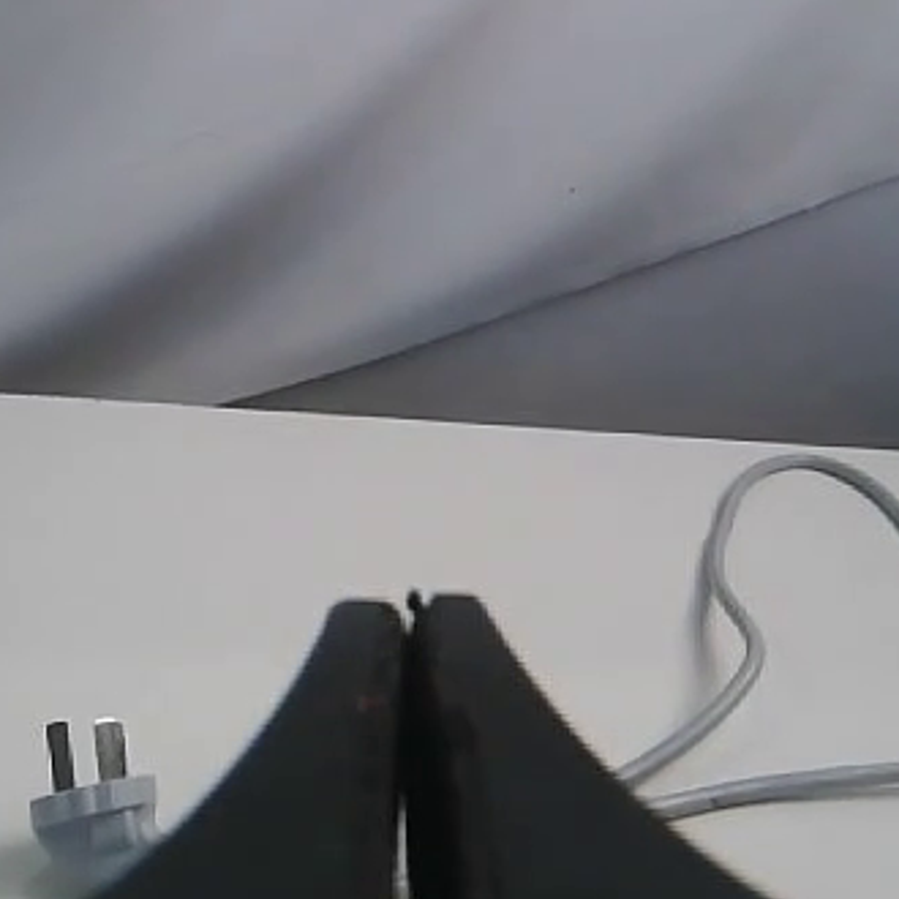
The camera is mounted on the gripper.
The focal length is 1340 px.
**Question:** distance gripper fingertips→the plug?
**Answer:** It's 11.6 inches.

